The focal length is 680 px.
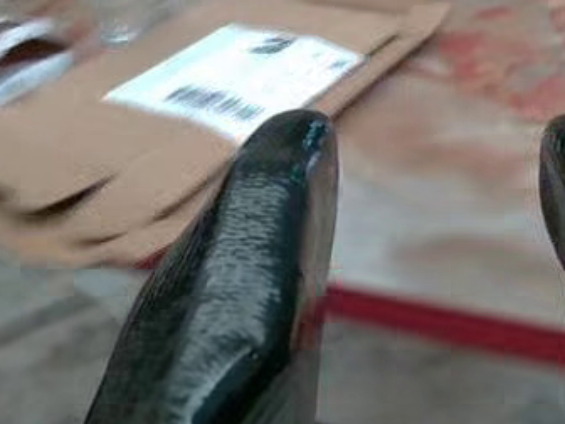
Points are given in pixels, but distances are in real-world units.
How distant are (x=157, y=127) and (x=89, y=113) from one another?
0.136 feet

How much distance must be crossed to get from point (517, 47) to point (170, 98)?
188 millimetres

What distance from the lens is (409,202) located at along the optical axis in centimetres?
26.0

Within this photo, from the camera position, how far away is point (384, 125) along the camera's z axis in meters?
0.311

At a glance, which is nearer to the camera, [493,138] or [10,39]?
[493,138]

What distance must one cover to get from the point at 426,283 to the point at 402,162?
0.075 metres

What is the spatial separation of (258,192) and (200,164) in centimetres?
22.0

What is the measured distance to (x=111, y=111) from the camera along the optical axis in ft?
1.092

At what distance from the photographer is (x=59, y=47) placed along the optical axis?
0.447 m

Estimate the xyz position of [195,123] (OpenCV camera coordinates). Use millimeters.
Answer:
(-39, -41, 314)

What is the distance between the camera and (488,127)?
0.296 m

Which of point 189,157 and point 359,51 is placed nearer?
point 189,157

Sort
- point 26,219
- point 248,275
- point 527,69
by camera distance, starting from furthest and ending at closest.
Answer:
point 527,69 > point 26,219 > point 248,275

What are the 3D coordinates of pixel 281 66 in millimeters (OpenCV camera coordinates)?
(-1, -76, 352)

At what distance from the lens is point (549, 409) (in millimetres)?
987

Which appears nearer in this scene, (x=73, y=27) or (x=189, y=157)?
(x=189, y=157)

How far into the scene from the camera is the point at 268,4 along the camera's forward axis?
440 millimetres

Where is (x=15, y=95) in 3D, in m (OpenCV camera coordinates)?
(-0.150, -0.067, 0.393)

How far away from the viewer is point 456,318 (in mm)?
215

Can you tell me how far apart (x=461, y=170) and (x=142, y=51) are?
0.208m

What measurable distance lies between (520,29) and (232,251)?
365 mm

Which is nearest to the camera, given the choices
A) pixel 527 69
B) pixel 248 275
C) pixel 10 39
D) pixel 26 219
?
pixel 248 275

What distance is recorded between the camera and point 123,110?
33.3 centimetres
